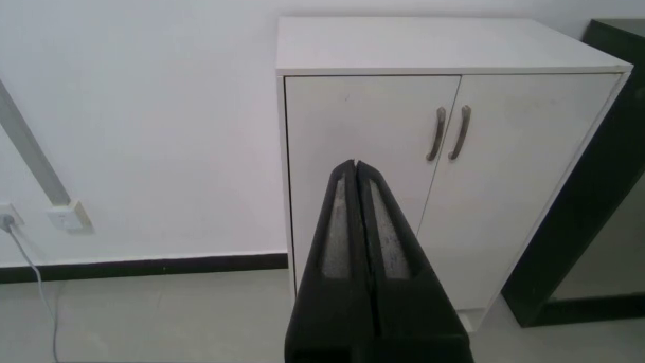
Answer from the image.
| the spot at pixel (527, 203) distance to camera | 0.70 metres |
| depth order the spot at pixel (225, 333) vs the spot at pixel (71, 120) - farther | The spot at pixel (225, 333) |
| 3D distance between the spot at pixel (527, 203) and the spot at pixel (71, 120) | 1.02 metres |
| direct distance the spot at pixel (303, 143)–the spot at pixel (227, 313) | 0.75 metres |
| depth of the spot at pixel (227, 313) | 1.07 metres |
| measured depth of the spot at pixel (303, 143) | 0.54 metres |
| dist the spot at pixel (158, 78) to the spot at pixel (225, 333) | 0.73 metres |
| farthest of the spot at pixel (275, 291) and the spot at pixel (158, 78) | The spot at pixel (275, 291) |
